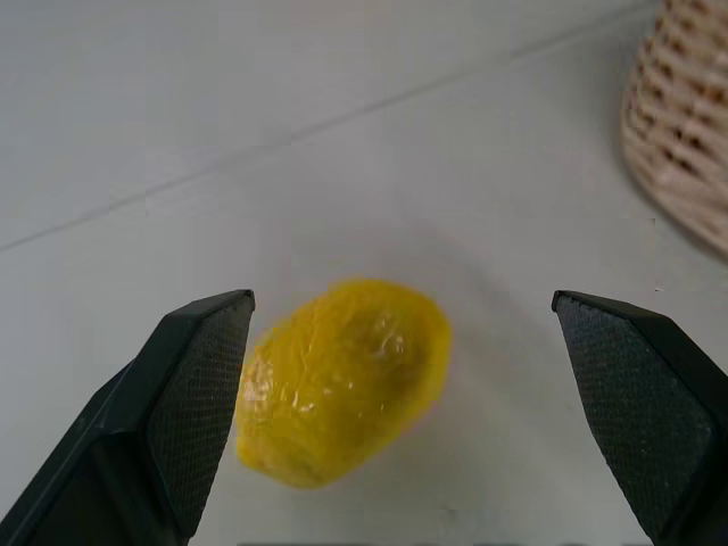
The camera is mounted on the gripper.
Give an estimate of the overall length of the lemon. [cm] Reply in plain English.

At full length, the lemon measures close to 7.5 cm.

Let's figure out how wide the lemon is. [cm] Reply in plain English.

The lemon is roughly 4.8 cm across.

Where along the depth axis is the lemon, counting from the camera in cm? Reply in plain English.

The lemon appears at a camera distance of 12.6 cm.

